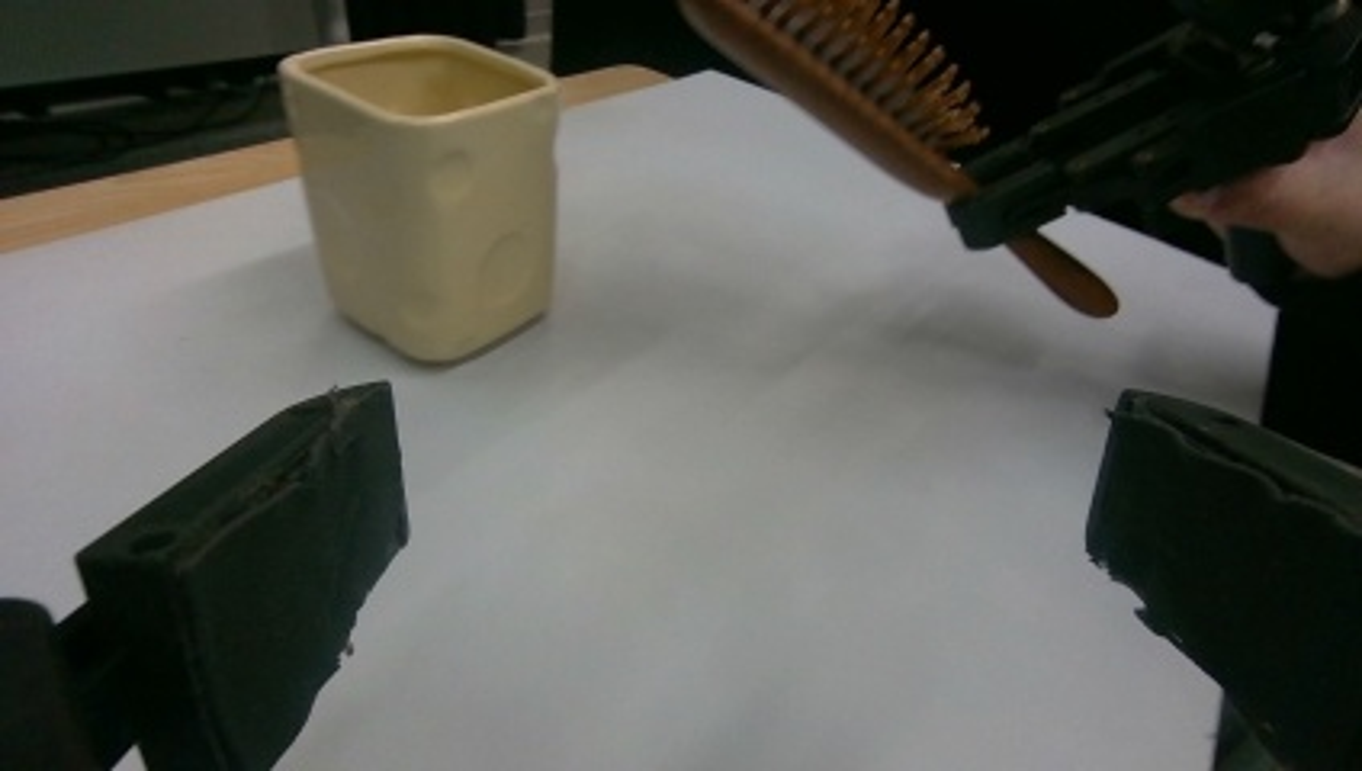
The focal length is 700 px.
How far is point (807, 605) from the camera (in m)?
0.24
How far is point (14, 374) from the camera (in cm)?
26.8
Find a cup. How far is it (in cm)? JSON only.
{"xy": [428, 194], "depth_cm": 24.7}
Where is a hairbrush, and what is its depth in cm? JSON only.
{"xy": [868, 72], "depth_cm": 25.0}
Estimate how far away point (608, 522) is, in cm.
25.6
